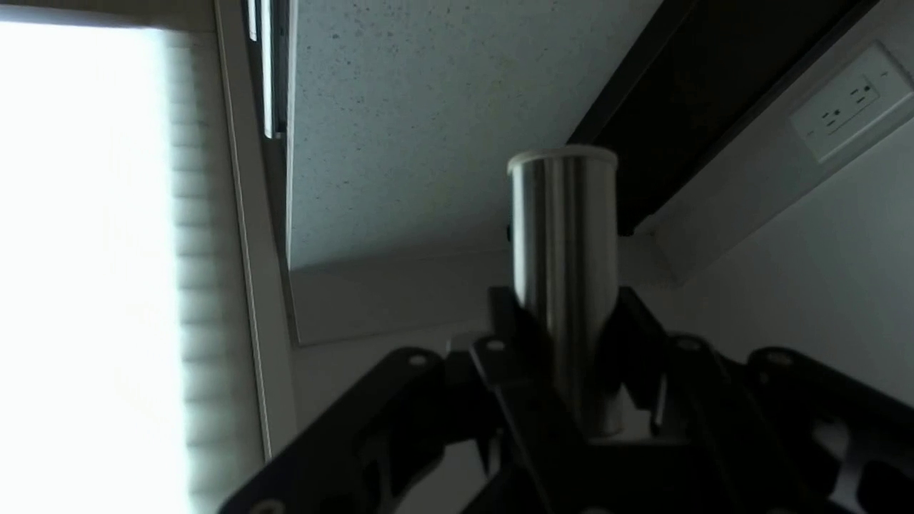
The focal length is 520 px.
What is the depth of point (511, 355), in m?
0.120
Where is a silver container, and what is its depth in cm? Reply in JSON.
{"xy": [563, 229], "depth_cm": 14.0}
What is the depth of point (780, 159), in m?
0.700
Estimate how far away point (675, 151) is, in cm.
64.2
